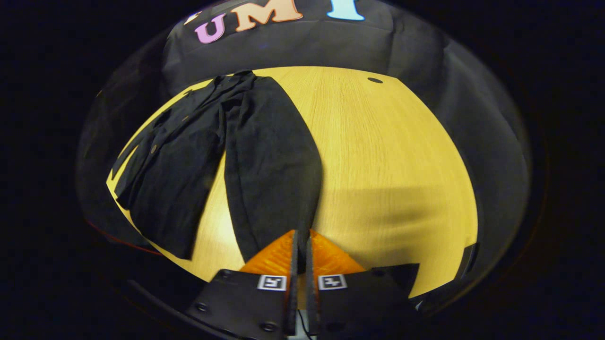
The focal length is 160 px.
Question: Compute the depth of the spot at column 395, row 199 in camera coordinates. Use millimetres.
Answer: 170 millimetres or so.

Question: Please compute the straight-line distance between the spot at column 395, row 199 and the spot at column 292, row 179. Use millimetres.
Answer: Looks like 135 millimetres.

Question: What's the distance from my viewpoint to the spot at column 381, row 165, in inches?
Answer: Roughly 8.0 inches from the viewpoint.

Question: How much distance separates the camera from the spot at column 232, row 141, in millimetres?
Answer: Looks like 221 millimetres.

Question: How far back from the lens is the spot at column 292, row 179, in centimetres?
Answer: Around 18.7 centimetres.

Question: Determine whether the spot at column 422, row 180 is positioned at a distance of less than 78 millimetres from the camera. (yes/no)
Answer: no

